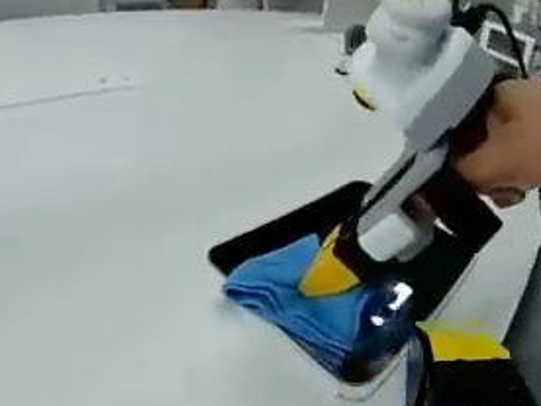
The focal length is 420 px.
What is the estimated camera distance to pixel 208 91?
0.641m

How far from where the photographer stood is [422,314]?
1.028 feet

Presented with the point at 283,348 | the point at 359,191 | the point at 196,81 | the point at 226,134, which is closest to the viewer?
the point at 283,348

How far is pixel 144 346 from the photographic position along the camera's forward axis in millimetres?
242

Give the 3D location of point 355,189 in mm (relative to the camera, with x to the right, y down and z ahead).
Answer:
(95, -14, 453)

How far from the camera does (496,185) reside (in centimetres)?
20.5

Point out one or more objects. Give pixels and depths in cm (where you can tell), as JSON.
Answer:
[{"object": "blue cloth", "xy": [302, 304], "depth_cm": 27.9}, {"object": "round white table", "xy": [12, 189], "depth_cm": 33.4}, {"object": "mirror", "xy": [277, 238]}]

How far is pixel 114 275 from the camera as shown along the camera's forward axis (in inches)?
11.22

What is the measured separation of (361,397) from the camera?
24.4 centimetres

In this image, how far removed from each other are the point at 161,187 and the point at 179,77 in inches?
13.81

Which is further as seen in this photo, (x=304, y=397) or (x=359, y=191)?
(x=359, y=191)

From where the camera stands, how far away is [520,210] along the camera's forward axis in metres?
0.514

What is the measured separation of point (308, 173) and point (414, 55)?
0.290 meters

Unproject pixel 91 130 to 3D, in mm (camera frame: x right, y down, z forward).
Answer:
(-213, -87, 459)

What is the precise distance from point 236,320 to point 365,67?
7.13 inches

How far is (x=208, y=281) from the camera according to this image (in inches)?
11.92

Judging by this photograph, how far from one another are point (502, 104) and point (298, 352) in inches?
7.65
